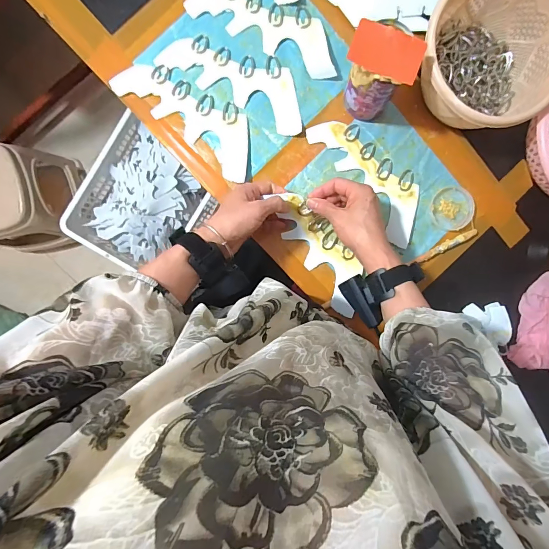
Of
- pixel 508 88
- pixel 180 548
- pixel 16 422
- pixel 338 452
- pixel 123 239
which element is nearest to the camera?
pixel 180 548

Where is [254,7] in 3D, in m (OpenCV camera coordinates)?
(-0.023, -0.369, 0.481)

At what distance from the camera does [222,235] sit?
0.393 metres

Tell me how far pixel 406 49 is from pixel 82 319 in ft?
1.397

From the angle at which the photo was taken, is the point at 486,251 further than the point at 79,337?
Yes

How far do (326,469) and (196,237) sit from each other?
0.277 metres

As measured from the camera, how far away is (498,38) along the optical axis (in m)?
0.436

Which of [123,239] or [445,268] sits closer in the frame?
[445,268]

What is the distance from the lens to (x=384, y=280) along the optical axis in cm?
36.6

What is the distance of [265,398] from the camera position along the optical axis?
0.680 ft

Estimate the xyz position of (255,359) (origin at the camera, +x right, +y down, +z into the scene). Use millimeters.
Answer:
(-12, 61, 242)

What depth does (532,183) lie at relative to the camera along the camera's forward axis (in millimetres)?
470

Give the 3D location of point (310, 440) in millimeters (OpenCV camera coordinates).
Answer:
(22, 97, 192)

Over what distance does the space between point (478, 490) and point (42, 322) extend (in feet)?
1.251

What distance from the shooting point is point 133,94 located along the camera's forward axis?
49.8cm

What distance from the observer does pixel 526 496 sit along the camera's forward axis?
205mm

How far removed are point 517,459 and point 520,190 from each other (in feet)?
1.308

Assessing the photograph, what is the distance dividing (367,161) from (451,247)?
0.180 metres

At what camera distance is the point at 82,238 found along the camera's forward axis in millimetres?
1035

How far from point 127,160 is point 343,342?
0.968 m

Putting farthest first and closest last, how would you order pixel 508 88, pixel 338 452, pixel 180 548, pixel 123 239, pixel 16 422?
1. pixel 123 239
2. pixel 508 88
3. pixel 16 422
4. pixel 338 452
5. pixel 180 548

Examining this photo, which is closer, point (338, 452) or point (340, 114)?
point (338, 452)

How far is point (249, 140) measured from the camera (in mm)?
495
